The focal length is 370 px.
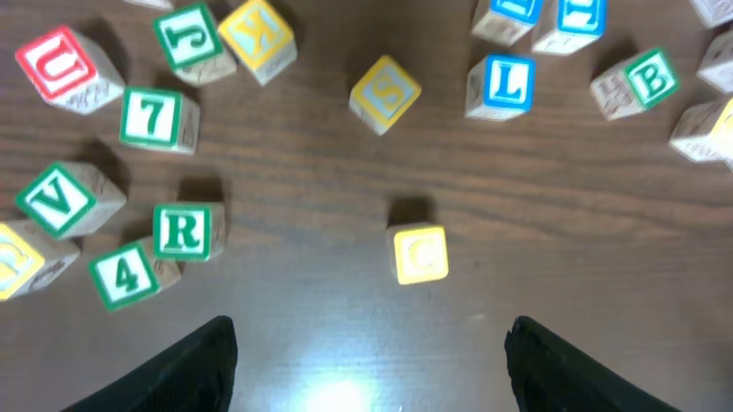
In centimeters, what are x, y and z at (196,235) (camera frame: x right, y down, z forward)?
(-9.4, 1.6, 20.2)

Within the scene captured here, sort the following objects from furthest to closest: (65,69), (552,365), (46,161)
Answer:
(46,161), (65,69), (552,365)

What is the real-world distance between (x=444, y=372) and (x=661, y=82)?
232mm

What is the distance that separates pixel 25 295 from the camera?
22.1 centimetres

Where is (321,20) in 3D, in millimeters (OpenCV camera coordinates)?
(-30, -118, 234)

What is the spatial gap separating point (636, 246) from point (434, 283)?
15.1 centimetres

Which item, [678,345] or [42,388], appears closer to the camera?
[42,388]

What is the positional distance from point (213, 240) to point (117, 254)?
4.9cm

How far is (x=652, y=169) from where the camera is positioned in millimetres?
264

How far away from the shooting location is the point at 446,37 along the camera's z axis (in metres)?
0.243

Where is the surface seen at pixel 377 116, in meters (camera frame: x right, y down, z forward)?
(0.005, -0.051, 0.211)

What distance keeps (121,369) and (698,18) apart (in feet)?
1.494

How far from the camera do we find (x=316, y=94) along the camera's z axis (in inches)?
9.29

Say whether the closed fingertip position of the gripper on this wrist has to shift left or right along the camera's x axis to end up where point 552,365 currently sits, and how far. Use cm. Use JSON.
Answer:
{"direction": "right", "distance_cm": 3.6}

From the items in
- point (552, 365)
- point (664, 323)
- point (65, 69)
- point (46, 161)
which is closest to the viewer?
point (552, 365)

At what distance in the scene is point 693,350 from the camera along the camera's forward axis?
274 millimetres

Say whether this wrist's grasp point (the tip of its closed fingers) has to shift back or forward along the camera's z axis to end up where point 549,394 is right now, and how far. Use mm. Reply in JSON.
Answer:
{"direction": "back", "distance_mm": 22}

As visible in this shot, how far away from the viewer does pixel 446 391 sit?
0.254 meters

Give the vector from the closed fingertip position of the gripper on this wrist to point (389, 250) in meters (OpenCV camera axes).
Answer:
(0.014, -0.006, 0.141)

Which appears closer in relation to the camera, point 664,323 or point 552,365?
point 552,365

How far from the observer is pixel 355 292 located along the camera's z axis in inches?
9.60

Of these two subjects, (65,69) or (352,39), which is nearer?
(65,69)

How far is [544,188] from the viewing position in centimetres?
25.6

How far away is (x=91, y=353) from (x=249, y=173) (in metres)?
0.147

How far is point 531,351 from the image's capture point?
8.0cm

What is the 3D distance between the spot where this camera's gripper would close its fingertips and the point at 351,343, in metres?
0.160

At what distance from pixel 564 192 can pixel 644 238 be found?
0.235 ft
